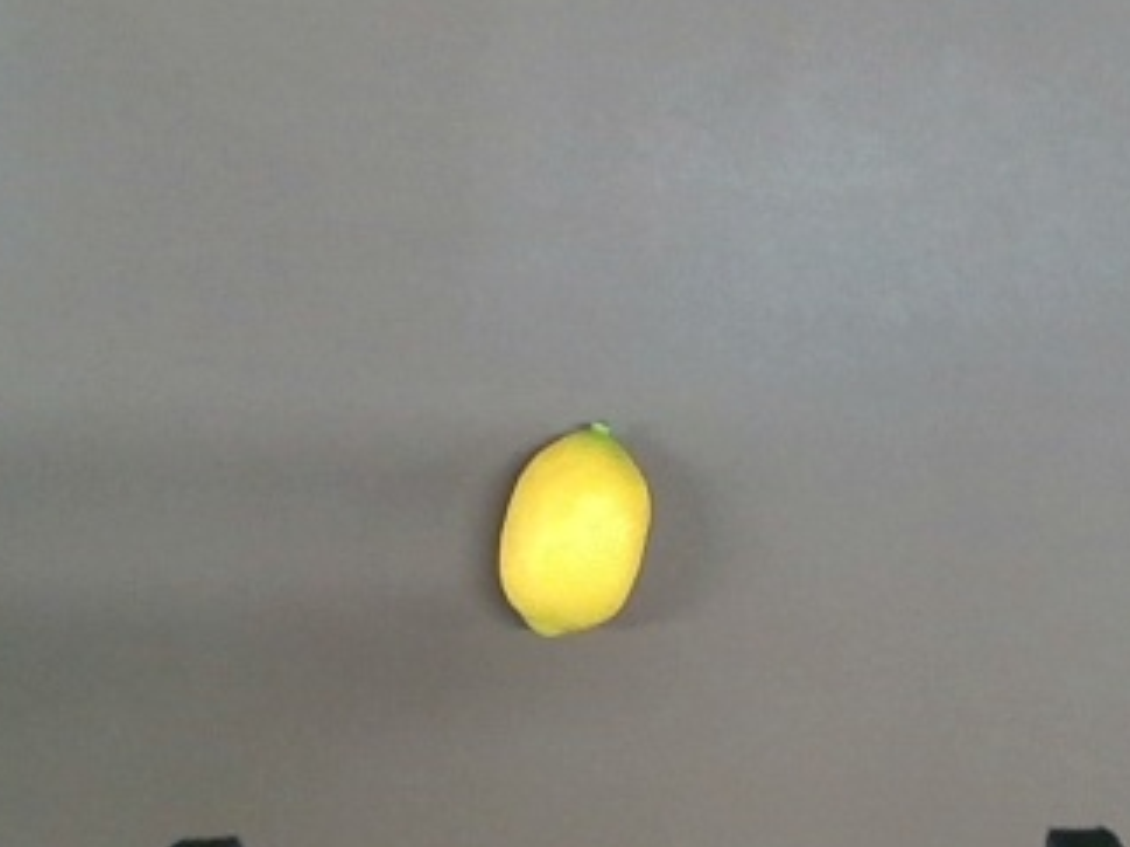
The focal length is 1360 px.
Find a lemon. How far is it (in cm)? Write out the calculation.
Location: (578, 512)
Opposite edges: (575, 432), (575, 631)
Size in pixels = 631 - 432 = 199 px
Actual size ≈ 8.3 cm
Depth = focal length · actual size / size in pixels = 1360 · 8.3 / 199 = 56.7 cm
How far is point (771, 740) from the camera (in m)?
0.624
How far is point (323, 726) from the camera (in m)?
0.609
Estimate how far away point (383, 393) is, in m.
0.605
